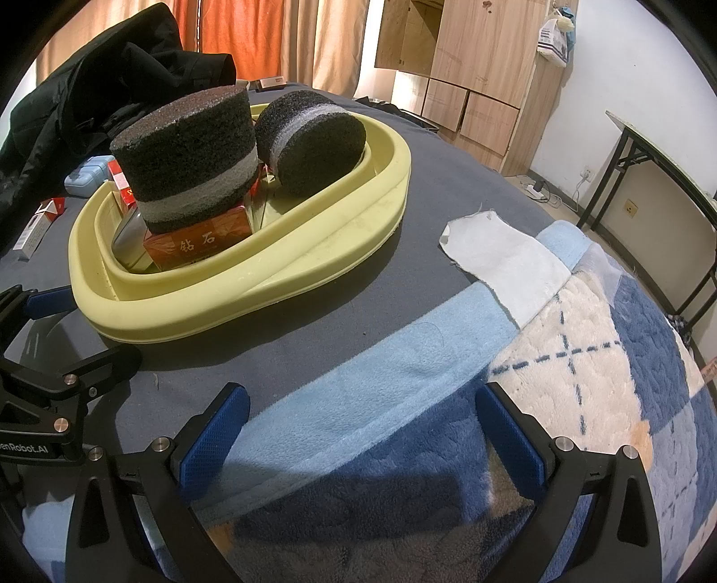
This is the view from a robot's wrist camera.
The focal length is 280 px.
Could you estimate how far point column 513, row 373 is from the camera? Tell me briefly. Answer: Depth: 108 millimetres.
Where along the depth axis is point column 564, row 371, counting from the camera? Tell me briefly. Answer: Its depth is about 105 millimetres.
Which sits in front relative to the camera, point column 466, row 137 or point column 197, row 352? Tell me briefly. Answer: Point column 197, row 352, by the look of it.
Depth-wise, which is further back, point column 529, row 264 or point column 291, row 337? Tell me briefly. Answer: Point column 529, row 264, by depth.
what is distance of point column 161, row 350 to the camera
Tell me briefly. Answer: Point column 161, row 350 sits about 113 millimetres away.
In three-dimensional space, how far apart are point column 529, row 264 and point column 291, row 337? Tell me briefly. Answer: About 140 millimetres, straight-line.
